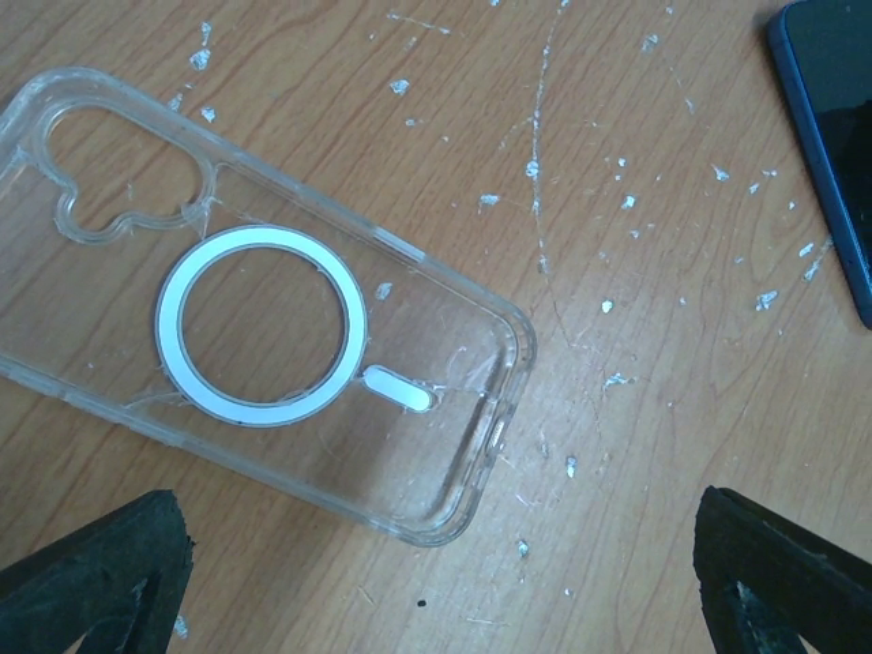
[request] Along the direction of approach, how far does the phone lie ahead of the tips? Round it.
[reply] Approx. 19 centimeters.
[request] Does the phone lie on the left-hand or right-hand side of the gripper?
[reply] Right.
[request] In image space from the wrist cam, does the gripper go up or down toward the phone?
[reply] Up.
